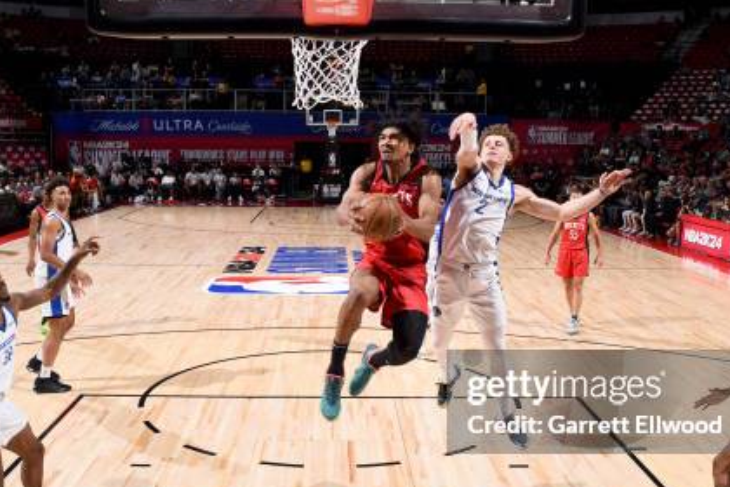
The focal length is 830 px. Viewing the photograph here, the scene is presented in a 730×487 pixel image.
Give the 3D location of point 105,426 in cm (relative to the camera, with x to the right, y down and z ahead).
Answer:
(-203, 143, 636)

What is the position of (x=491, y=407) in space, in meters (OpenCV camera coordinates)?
(1.04, 1.36, 6.82)

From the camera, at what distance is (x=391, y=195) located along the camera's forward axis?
4.58 m

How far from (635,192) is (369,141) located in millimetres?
9023

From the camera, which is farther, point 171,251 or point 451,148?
point 451,148

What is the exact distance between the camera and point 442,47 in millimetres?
31525

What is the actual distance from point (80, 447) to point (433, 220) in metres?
3.22

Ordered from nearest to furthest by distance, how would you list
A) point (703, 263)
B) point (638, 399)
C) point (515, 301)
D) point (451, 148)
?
point (638, 399), point (515, 301), point (703, 263), point (451, 148)

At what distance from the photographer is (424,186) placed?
4660 mm

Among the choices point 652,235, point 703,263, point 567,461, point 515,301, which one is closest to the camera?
point 567,461

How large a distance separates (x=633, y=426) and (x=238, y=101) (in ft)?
70.8

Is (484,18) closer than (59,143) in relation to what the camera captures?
Yes

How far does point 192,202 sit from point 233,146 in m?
2.26

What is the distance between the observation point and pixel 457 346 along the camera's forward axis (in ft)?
29.4

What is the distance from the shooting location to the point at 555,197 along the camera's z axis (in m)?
26.0

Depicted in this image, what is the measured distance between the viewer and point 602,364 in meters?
8.31

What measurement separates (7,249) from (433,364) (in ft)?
35.4

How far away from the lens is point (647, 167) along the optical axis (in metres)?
22.8

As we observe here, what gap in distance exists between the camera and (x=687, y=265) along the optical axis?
15.4 m

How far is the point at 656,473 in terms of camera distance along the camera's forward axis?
5629 mm

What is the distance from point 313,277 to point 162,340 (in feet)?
14.2

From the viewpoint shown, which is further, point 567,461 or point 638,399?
point 638,399

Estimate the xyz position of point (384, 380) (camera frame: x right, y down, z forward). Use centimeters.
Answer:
(19, 130, 784)
